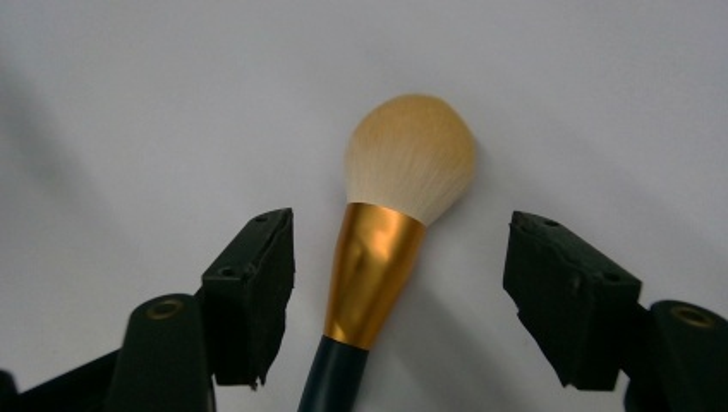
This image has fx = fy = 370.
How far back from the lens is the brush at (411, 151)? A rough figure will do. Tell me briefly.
128 mm from the camera.
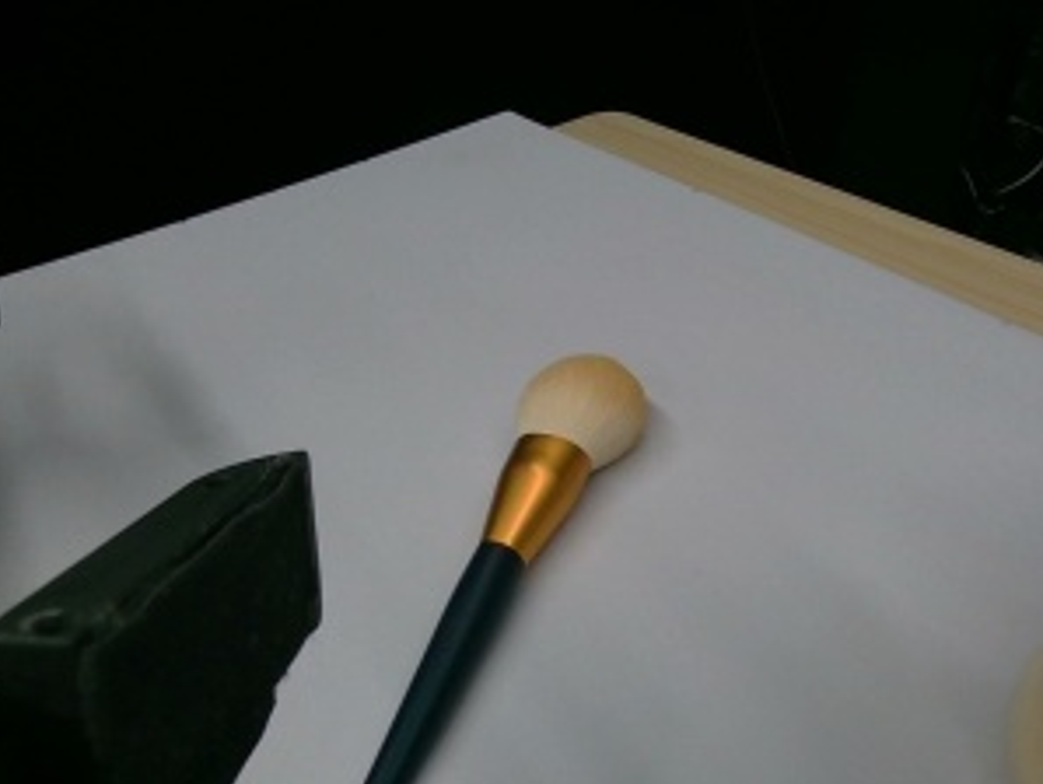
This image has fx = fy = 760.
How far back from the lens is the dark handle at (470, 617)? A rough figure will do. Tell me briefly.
225 mm from the camera.
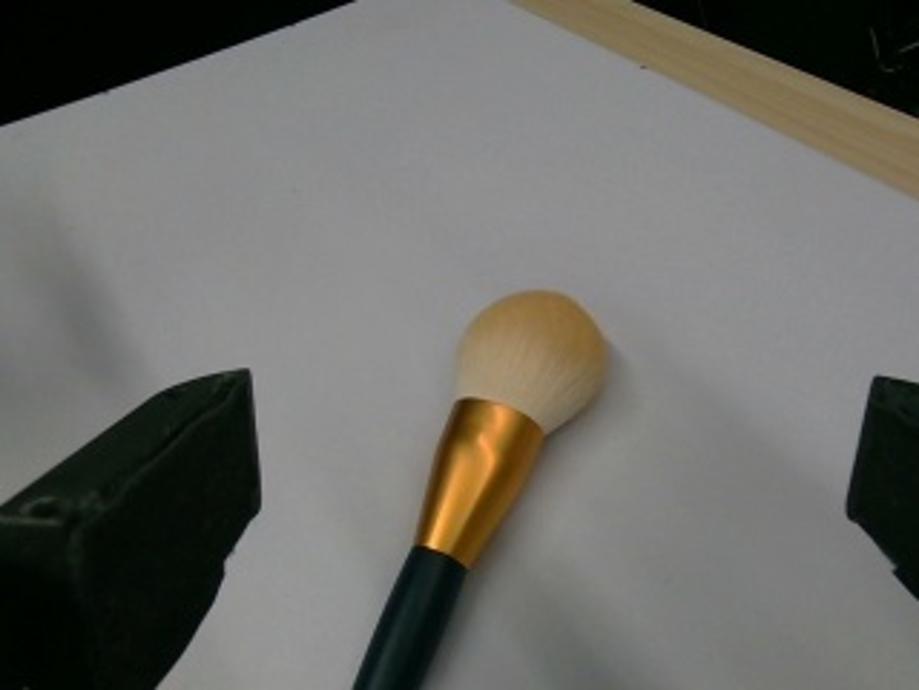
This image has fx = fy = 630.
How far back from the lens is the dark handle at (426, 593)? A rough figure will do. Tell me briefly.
161 mm from the camera.
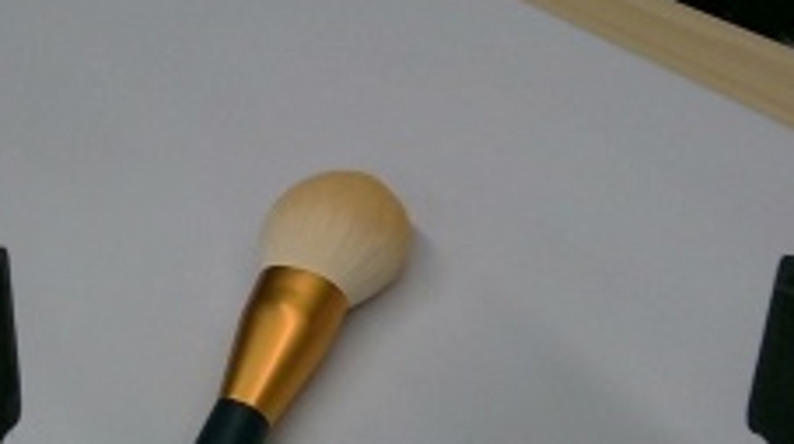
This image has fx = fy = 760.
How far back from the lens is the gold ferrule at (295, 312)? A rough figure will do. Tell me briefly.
222 mm from the camera.
